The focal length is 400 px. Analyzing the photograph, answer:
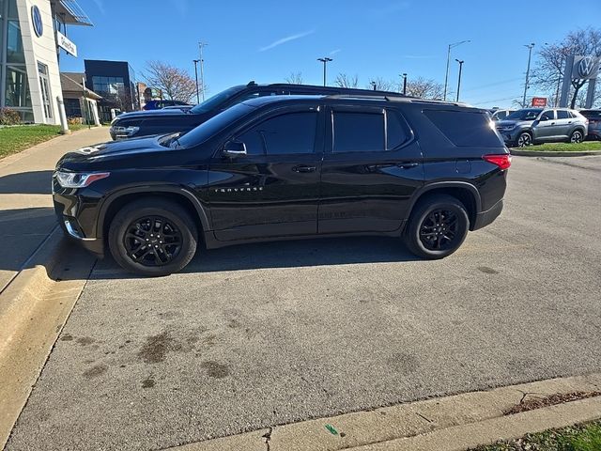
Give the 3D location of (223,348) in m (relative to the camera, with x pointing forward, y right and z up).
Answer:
(3.00, -0.57, -0.91)

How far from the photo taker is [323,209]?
173 inches

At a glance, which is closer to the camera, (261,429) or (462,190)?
(261,429)

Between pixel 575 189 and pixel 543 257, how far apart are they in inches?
222

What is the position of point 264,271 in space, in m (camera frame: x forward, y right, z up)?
(4.36, -0.39, -0.49)

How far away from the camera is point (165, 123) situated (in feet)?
23.5

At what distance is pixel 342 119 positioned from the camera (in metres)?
4.40

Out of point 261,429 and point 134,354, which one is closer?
point 261,429

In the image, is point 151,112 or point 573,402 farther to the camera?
point 151,112

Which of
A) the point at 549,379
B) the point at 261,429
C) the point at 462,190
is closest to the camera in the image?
the point at 261,429

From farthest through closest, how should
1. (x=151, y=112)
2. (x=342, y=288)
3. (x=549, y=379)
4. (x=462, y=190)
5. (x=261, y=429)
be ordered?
(x=151, y=112), (x=462, y=190), (x=342, y=288), (x=549, y=379), (x=261, y=429)

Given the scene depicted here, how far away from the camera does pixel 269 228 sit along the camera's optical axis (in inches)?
169

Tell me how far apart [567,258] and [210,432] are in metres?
4.71

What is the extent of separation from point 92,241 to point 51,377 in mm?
1614

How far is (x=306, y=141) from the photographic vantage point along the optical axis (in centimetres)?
427

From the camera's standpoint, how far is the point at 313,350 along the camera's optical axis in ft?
9.82

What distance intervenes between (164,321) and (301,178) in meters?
1.94

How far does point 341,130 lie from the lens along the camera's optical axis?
439cm

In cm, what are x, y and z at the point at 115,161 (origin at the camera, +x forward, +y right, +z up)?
(386, -178, 62)

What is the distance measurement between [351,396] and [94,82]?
6781 cm

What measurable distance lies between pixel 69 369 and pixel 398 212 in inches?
137

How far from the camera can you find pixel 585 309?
12.2 ft

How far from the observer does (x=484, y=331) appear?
3312mm
